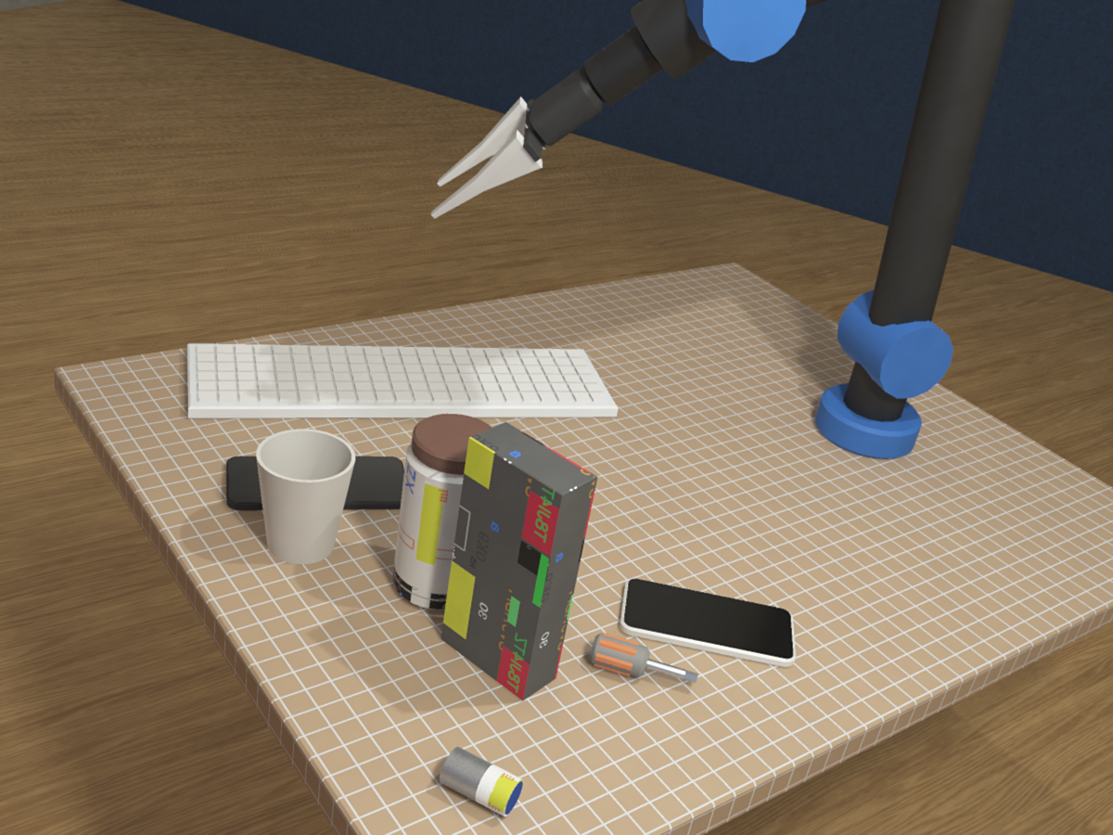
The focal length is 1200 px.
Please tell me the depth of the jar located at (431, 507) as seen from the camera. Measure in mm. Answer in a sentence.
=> The depth is 904 mm.
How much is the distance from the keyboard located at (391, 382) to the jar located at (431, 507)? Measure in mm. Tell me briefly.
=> About 349 mm.
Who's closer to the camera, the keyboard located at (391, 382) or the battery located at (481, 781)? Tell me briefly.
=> The battery, I think.
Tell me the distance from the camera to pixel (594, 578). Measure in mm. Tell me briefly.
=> 1028 mm or so.
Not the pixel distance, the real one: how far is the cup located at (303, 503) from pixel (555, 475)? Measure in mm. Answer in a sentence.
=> I get 238 mm.
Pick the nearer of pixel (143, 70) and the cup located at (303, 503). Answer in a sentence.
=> The cup located at (303, 503) is in front.
